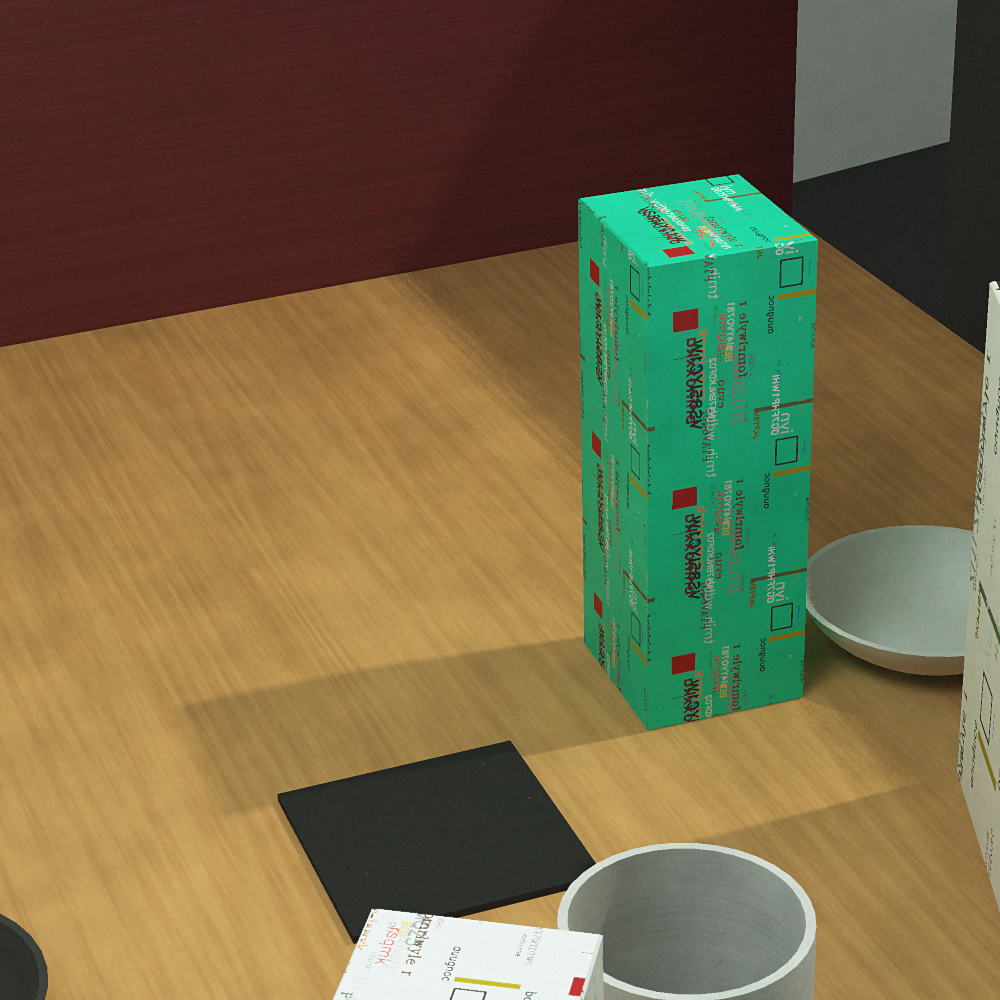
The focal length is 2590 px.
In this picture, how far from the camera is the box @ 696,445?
992 mm
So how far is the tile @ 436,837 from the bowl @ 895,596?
260 mm
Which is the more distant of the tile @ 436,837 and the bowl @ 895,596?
The bowl
